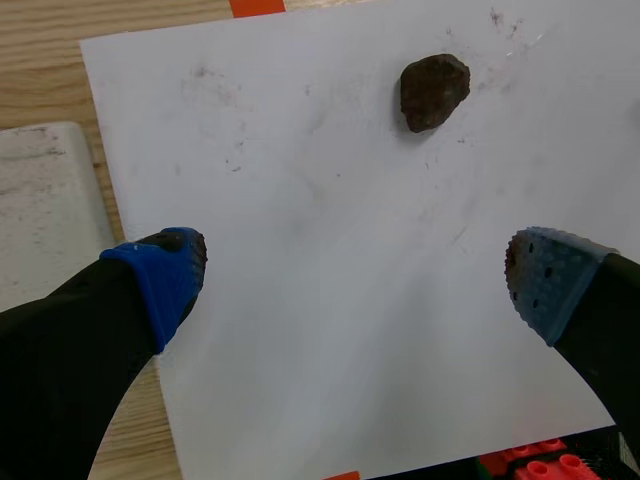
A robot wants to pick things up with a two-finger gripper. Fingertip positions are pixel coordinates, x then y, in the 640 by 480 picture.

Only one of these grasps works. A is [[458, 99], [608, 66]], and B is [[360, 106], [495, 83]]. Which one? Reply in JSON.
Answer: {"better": "B", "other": "finger_hits_object"}

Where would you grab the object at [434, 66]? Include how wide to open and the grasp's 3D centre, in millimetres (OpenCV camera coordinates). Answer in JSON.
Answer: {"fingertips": [[398, 36], [455, 147]], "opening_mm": 49, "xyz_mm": [42, -62, 157]}

